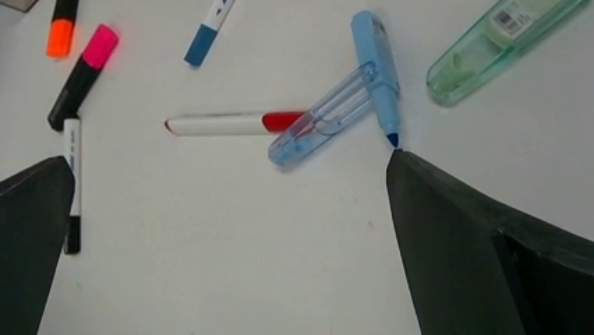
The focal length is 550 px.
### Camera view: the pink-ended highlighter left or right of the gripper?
Left.

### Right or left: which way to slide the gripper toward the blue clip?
Right.

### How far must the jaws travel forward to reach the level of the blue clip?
104 millimeters.

